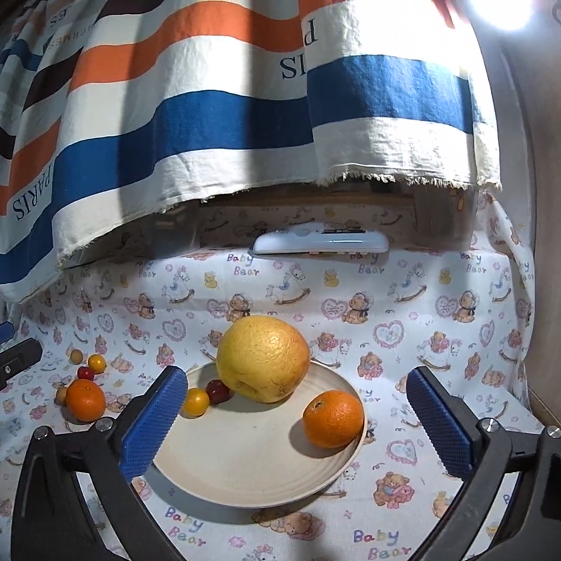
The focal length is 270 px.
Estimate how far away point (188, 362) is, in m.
0.318
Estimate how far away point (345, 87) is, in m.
0.174
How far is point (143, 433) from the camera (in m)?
0.065
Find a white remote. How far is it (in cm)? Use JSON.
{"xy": [313, 236], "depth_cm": 26.5}
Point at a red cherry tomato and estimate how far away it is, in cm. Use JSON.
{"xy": [85, 373], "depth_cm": 25.7}
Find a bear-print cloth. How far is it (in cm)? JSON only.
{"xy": [373, 318], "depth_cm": 29.1}
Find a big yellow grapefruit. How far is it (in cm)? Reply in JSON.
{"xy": [262, 359], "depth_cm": 21.9}
